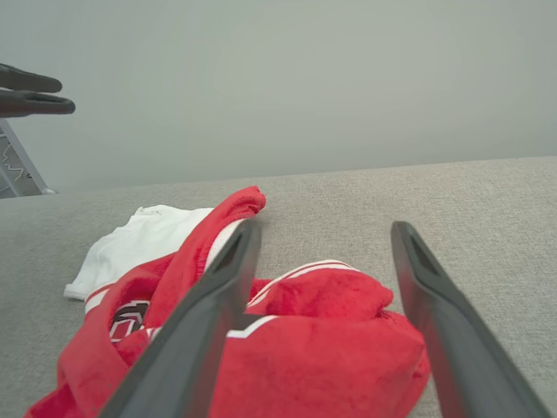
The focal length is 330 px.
more distant of the point at (277, 236) / the point at (216, 57) ... The point at (216, 57)
camera distance difference the point at (515, 155) vs the point at (444, 213) ... 25.7 centimeters
the point at (152, 45) depth from viewpoint ... 56.8 centimeters
